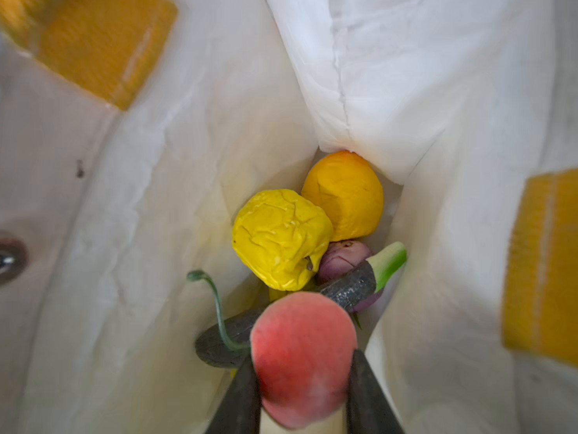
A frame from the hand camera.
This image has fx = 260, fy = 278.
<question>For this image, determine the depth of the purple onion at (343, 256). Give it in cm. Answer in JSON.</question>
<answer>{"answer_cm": 20.2}</answer>
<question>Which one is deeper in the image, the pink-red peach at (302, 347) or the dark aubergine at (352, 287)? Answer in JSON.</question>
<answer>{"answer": "dark aubergine"}</answer>
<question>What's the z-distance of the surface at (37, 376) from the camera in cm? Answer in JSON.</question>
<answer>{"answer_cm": 9.0}</answer>
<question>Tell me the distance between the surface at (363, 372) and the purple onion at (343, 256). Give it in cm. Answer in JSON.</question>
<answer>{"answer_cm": 12.7}</answer>
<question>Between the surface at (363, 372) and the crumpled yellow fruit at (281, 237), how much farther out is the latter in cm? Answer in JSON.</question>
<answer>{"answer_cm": 9.1}</answer>
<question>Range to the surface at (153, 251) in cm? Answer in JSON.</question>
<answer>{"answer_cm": 12.1}</answer>
